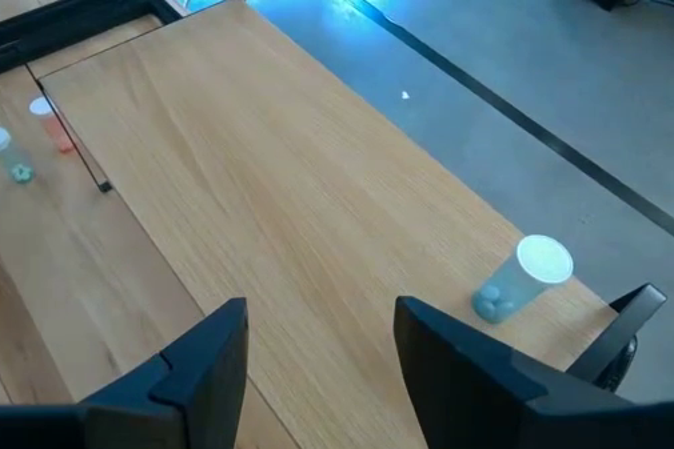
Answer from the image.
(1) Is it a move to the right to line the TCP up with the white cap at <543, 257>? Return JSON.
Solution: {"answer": true}
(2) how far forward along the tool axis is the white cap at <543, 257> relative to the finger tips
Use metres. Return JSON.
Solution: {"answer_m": 0.093}
